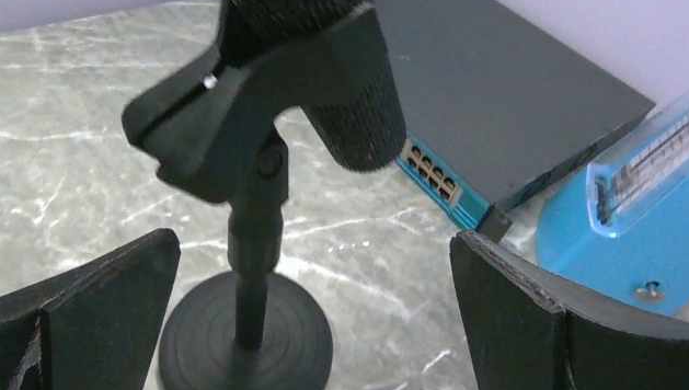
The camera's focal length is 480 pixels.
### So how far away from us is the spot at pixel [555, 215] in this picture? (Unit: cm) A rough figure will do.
Maybe 41 centimetres.

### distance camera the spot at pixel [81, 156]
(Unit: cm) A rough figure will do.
About 39 centimetres.

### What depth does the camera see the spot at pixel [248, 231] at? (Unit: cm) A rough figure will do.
Roughly 21 centimetres from the viewpoint.

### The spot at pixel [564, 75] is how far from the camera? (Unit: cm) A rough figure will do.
I'd say 52 centimetres.

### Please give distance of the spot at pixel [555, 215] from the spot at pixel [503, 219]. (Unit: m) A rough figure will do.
Around 0.06 metres, point to point.

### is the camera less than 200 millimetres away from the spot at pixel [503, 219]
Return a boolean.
false

